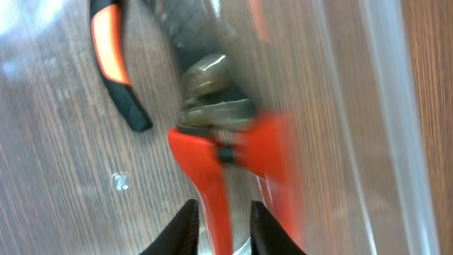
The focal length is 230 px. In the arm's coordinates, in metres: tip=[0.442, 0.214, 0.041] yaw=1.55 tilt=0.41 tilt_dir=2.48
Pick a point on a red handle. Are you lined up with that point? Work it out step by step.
Red handle: at (192, 148)
Where the gripper would land: (208, 181)
Gap right in the image ≈ -0.008 m
Gap up in the image ≈ 0.020 m
Image right, in the arm's axes = (cos(yaw), sin(yaw)) = (cos(1.55), sin(1.55)) = (0.021, 1.000)
Image up, in the arm's axes = (-sin(yaw), cos(yaw)) = (-1.000, 0.021)
Move = gap right * image right + gap up * image up = -0.008 * (0.021, 1.000) + 0.020 * (-1.000, 0.021) = (-0.020, -0.008) m
Goal = tip + move = (0.442, 0.214) + (-0.020, -0.008) = (0.422, 0.206) m
Length of the move = sqrt((-0.020)^2 + (-0.008)^2) = 0.022 m
Lined up (within 0.02 m)? 0.022 >= 0.02, so no
